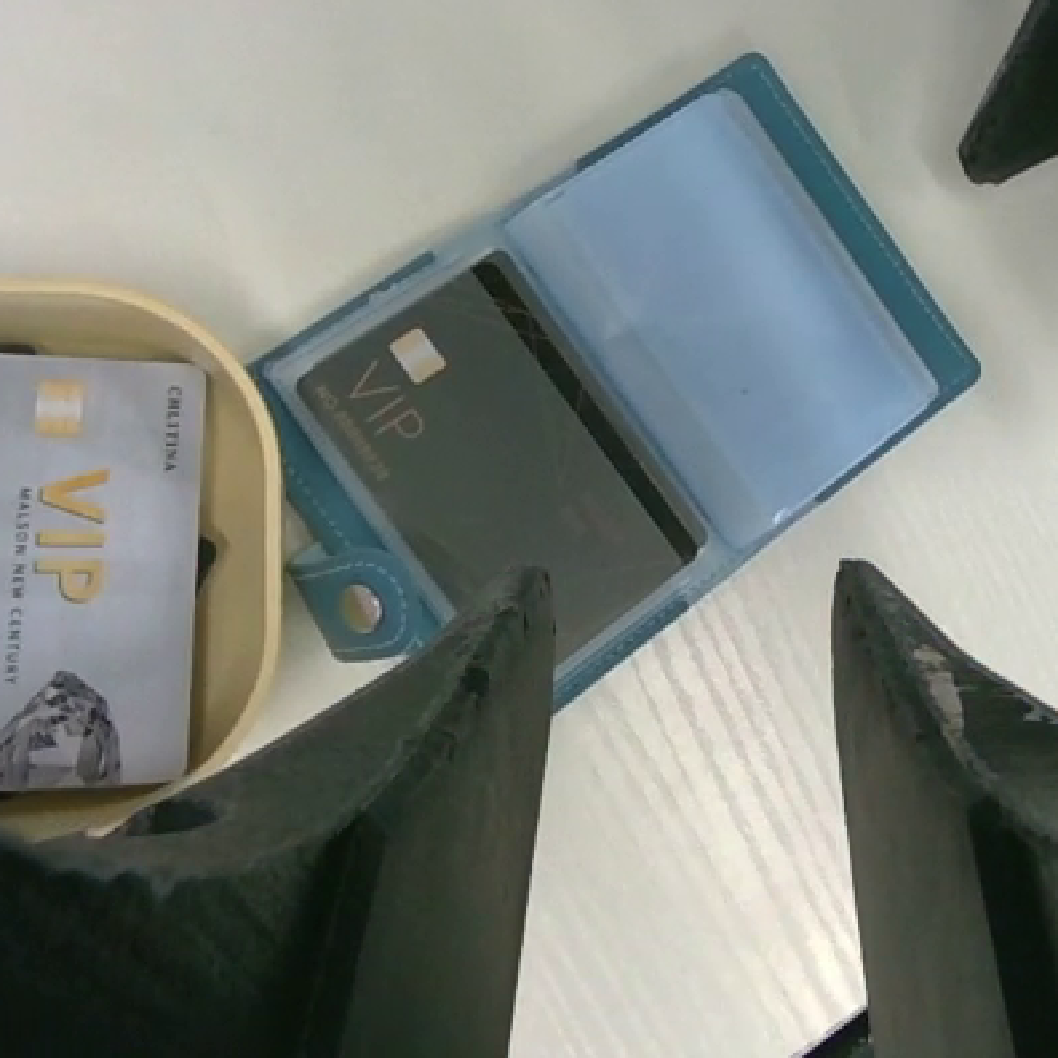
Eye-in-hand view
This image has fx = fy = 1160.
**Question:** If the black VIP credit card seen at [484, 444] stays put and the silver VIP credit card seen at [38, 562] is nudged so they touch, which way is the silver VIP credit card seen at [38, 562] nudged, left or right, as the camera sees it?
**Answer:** right

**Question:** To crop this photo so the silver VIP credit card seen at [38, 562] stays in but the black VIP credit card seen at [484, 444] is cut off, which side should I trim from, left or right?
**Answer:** right

